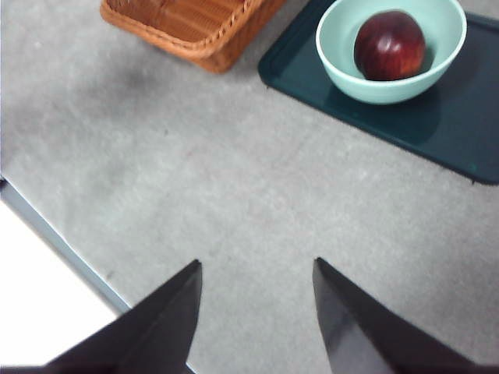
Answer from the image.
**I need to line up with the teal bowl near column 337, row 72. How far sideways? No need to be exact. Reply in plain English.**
Around 3 inches right.

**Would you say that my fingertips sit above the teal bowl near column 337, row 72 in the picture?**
No.

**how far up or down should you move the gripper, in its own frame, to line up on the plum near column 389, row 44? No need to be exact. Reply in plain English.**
Just 3 inches up.

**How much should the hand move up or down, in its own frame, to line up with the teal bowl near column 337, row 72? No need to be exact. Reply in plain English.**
Around 2 inches up, I think.

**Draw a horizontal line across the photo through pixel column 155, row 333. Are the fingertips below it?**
No.

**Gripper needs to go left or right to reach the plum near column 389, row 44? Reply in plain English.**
From what I can see, right.

